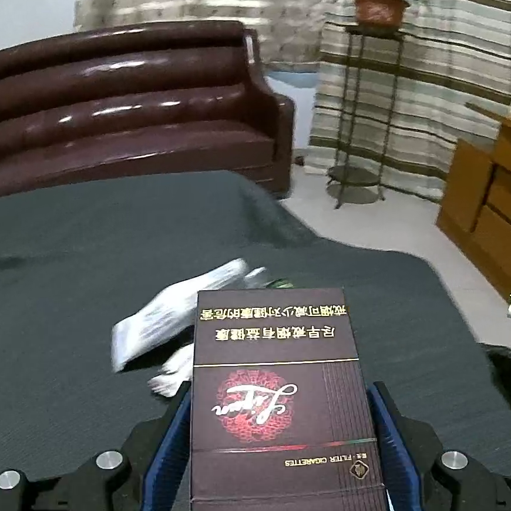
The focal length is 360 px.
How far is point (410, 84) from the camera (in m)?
1.668
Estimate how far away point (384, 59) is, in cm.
157.3
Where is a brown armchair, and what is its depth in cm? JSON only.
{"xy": [154, 97], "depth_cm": 167.7}
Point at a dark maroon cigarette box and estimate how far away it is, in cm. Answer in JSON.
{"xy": [285, 450], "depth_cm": 9.3}
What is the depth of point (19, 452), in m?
0.148
